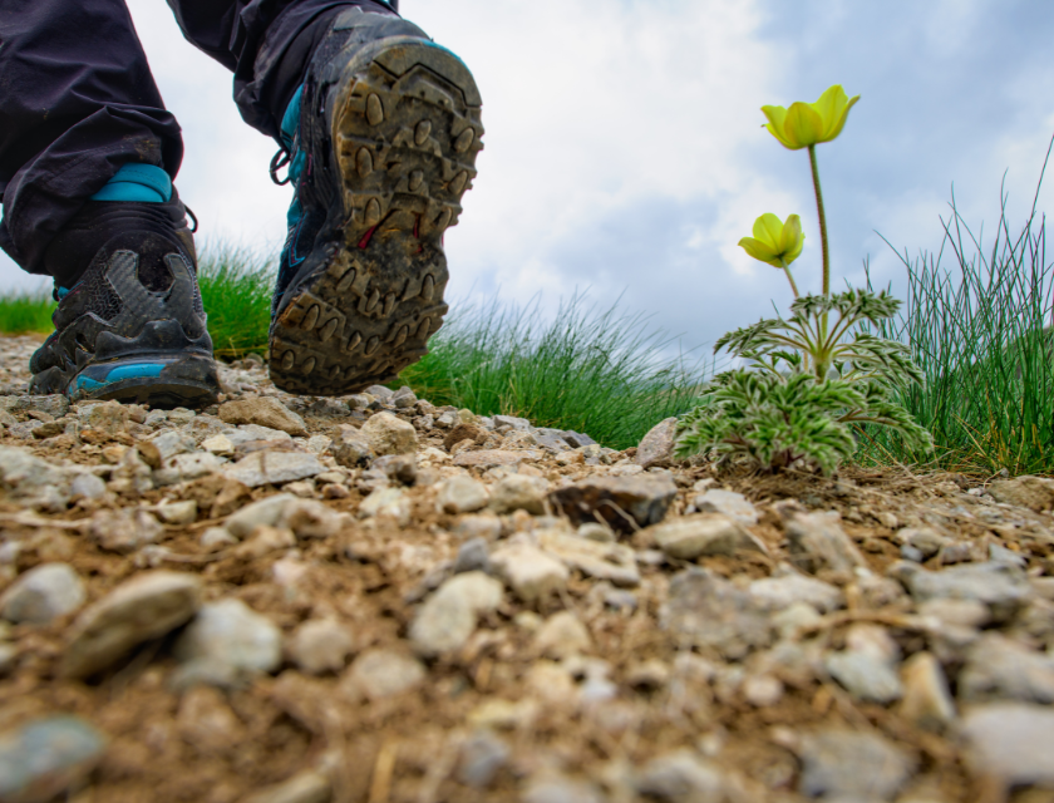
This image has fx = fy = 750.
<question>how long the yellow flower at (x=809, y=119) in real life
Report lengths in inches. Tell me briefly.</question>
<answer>2.2 inches or so.</answer>
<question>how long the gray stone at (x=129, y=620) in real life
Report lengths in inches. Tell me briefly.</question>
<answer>1.9 inches or so.</answer>
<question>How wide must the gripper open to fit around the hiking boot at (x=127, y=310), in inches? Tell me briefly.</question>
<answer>It measures about 4.2 inches.</answer>
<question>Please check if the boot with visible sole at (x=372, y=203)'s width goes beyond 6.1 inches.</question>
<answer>No</answer>
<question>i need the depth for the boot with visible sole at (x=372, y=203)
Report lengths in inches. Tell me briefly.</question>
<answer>The depth is 17.6 inches.</answer>
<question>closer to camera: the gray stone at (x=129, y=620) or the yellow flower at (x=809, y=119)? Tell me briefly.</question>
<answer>The gray stone.</answer>
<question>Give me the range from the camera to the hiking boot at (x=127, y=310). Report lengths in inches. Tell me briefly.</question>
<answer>20.7 inches from the camera.</answer>
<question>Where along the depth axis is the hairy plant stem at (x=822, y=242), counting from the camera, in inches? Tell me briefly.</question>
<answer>18.0 inches from the camera.</answer>
